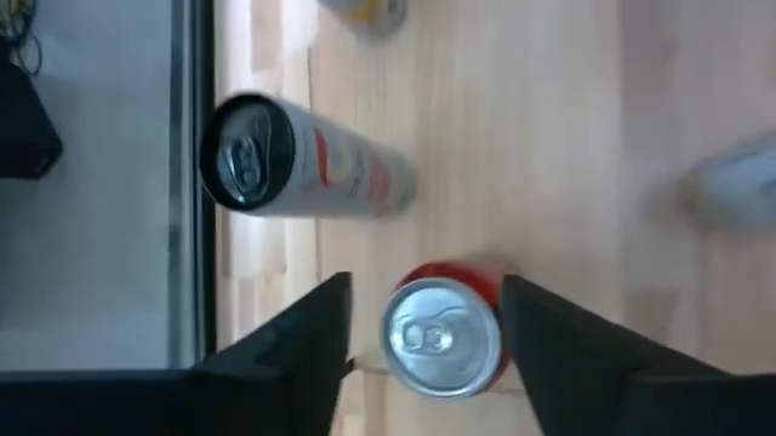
For the black-topped can at (286,165), the width is 0.05 meters.
The actual distance between the dark lid at (246,149) and the black-topped can at (286,165) is close to 0.02 meters.
